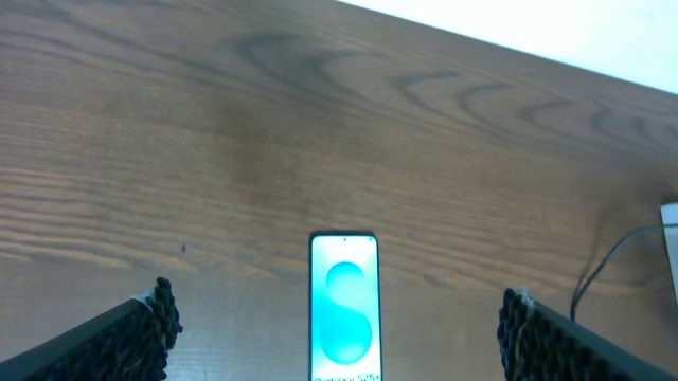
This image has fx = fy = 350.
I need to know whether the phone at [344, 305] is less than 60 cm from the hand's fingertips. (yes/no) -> Yes.
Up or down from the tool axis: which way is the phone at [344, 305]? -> Down.
